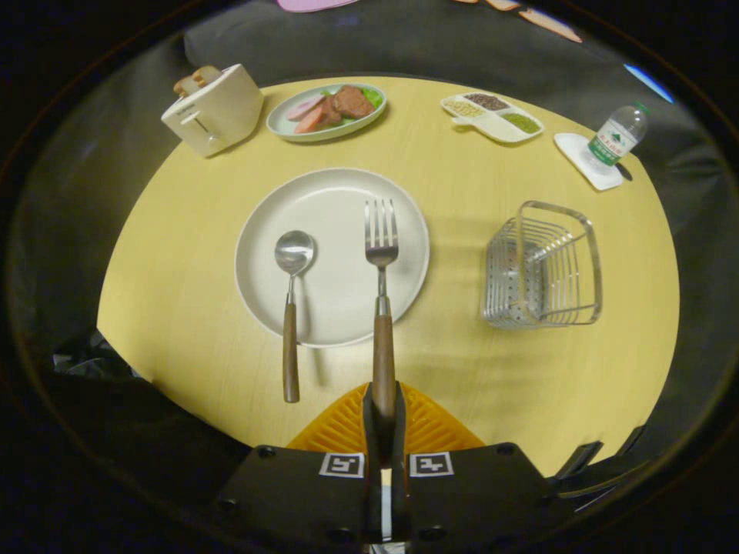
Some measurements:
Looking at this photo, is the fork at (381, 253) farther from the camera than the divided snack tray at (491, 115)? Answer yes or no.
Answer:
no
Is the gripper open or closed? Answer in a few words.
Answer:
Closed, holding the fork
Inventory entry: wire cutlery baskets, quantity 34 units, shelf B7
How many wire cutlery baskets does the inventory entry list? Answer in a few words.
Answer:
34 units
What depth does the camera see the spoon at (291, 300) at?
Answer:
about 236 mm
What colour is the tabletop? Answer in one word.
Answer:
Yellow
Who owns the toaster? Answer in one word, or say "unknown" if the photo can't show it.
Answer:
Unknown
